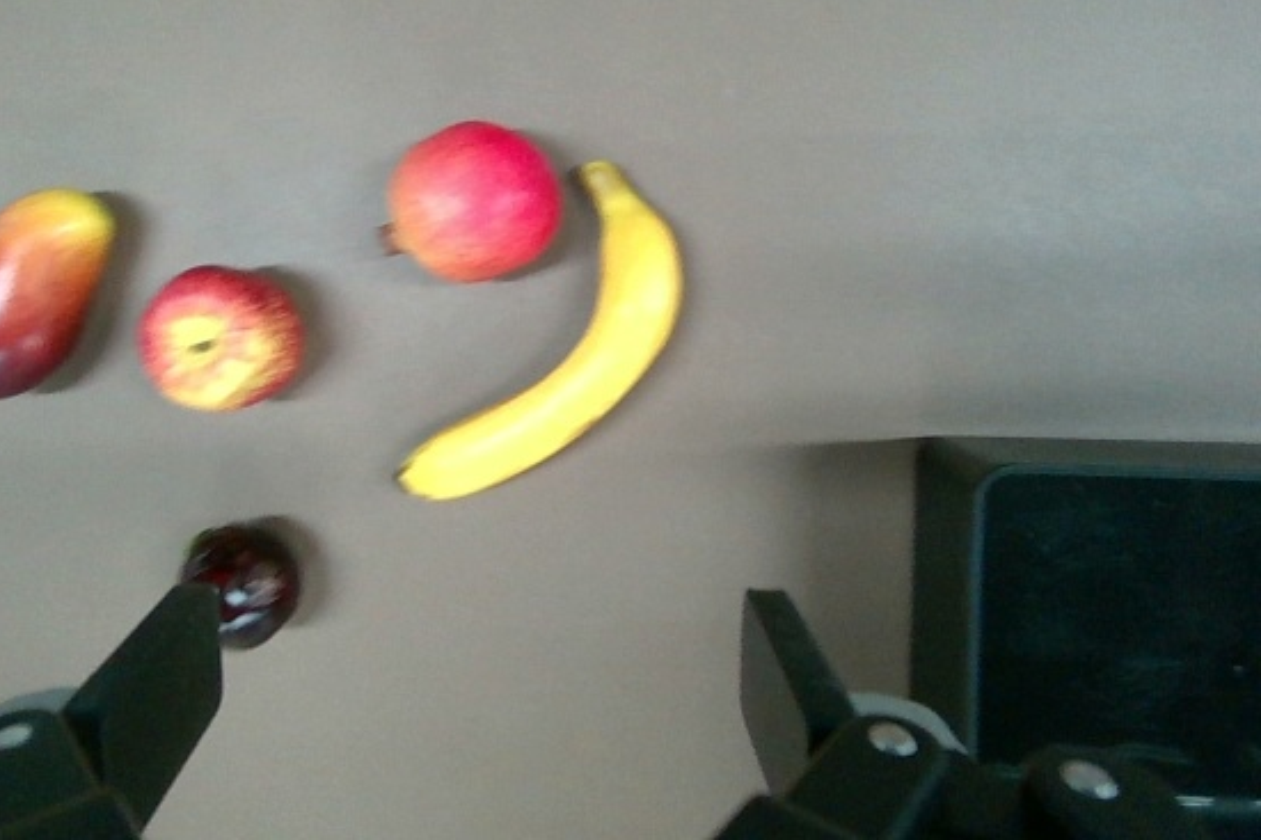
Prompt: A curtain drawn sideways across the camera's view hides the small dark red fruit near <236, 580> sooner than the round red fruit near <477, 200>. Was it drawn from the left or right?
Response: Left.

Prompt: Would a robot that believes the round red fruit near <477, 200> is further right than the small dark red fruit near <236, 580> in this view be mistaken?
Response: No.

